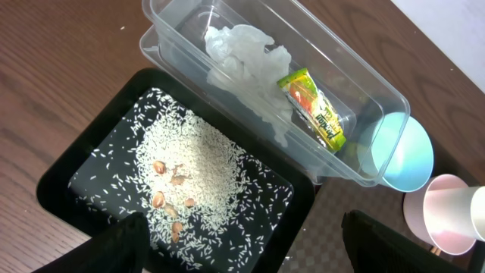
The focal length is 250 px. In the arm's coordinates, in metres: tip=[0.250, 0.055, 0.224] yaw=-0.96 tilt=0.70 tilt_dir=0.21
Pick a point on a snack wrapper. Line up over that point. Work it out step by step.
Snack wrapper: at (307, 98)
Going straight down, the gripper lands at: (187, 195)
Gap right in the picture ≈ 0.164 m
Gap up in the picture ≈ 0.138 m
Picture right, in the arm's axes = (cos(yaw), sin(yaw)) = (cos(-0.96), sin(-0.96)) = (0.574, -0.819)
Picture up, in the arm's axes = (-sin(yaw), cos(yaw)) = (0.819, 0.574)
Move = gap right × picture right + gap up × picture up = 0.164 × (0.574, -0.819) + 0.138 × (0.819, 0.574) = (0.207, -0.055) m
Goal = tip + move = (0.250, 0.055) + (0.207, -0.055) = (0.457, 0.000) m
Distance to move = √(0.207² + (-0.055)²) = 0.214 m
Lined up already (within 0.02 m)? 0.214 ≥ 0.02, so no
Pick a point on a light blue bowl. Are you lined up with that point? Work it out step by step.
Light blue bowl: at (410, 167)
Going straight down, the gripper lands at: (187, 195)
Gap right in the picture ≈ 0.351 m
Gap up in the picture ≈ 0.042 m
Picture right, in the arm's axes = (cos(yaw), sin(yaw)) = (cos(-0.96), sin(-0.96)) = (0.574, -0.819)
Picture up, in the arm's axes = (-sin(yaw), cos(yaw)) = (0.819, 0.574)
Move = gap right × picture right + gap up × picture up = 0.351 × (0.574, -0.819) + 0.042 × (0.819, 0.574) = (0.236, -0.263) m
Goal = tip + move = (0.250, 0.055) + (0.236, -0.263) = (0.486, -0.208) m
Distance to move = √(0.236² + (-0.263)²) = 0.353 m
Lined up (within 0.02 m)? 0.353 ≥ 0.02, so no
